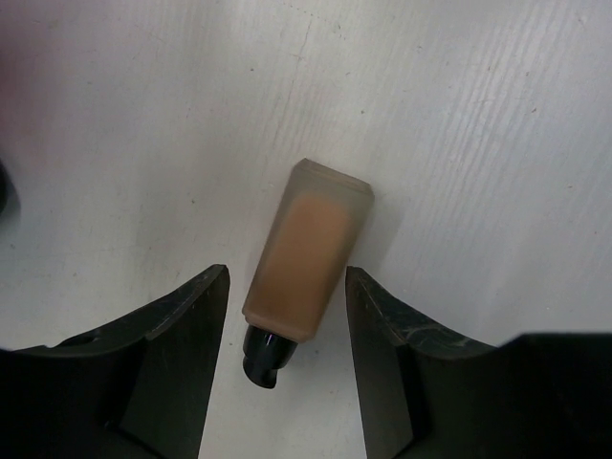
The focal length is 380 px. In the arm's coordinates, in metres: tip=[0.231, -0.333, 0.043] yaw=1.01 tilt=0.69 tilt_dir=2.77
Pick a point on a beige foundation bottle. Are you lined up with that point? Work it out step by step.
Beige foundation bottle: at (306, 253)
Spot straight below the gripper: (285, 275)
Gap right in the image ≈ 0.009 m
Gap up in the image ≈ 0.010 m
Image right, in the arm's axes = (cos(yaw), sin(yaw)) = (cos(1.01), sin(1.01)) = (0.532, 0.847)
Image up, in the arm's axes = (-sin(yaw), cos(yaw)) = (-0.847, 0.532)
Move = gap right · image right + gap up · image up = 0.009 · (0.532, 0.847) + 0.010 · (-0.847, 0.532) = (-0.004, 0.013) m
Goal = tip + move = (0.231, -0.333) + (-0.004, 0.013) = (0.227, -0.320) m
Length of the move = √((-0.004)² + 0.013²) = 0.014 m
Lined up (within 0.02 m)? 0.014 < 0.02, so yes
